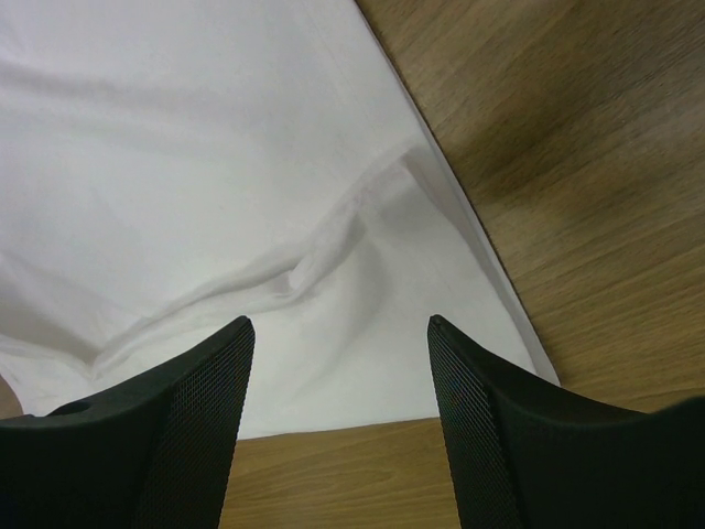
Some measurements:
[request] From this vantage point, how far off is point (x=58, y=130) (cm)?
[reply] 27
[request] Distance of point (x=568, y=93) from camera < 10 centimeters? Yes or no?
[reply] No.
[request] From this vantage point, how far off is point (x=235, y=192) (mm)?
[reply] 231
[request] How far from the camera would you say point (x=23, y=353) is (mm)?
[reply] 487
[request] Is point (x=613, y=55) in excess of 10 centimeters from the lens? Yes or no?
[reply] Yes.
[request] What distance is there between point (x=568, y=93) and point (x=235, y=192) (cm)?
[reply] 16
